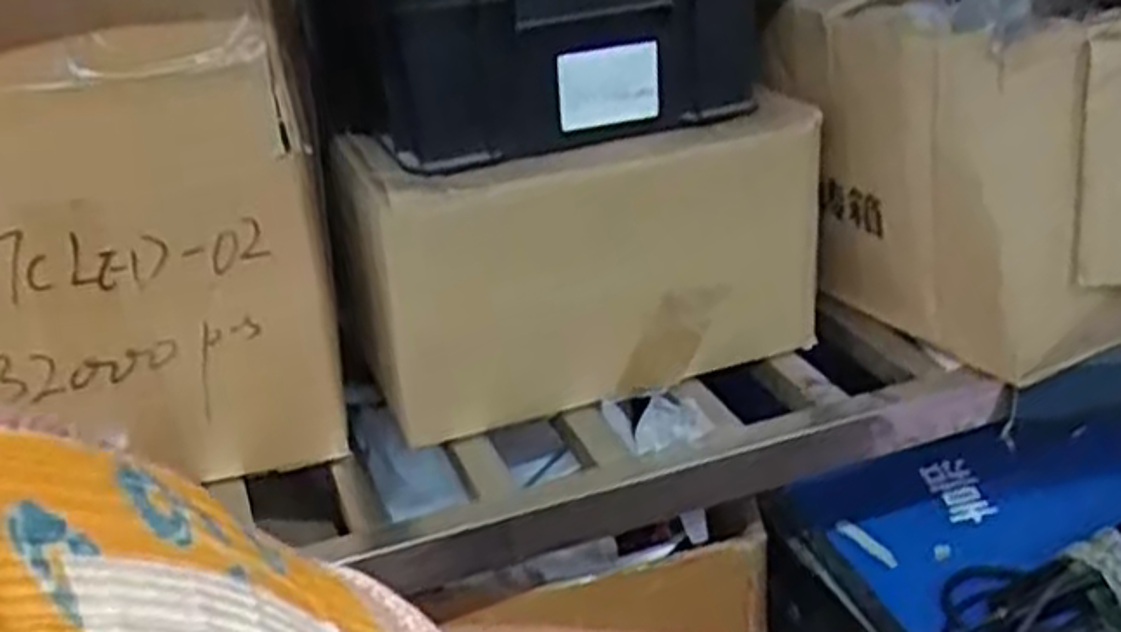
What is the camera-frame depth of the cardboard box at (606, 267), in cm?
82.0
